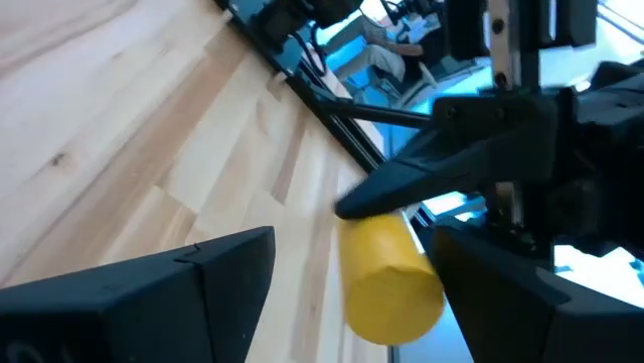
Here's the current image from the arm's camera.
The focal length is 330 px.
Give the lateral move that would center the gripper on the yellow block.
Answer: 1.1 cm to the right
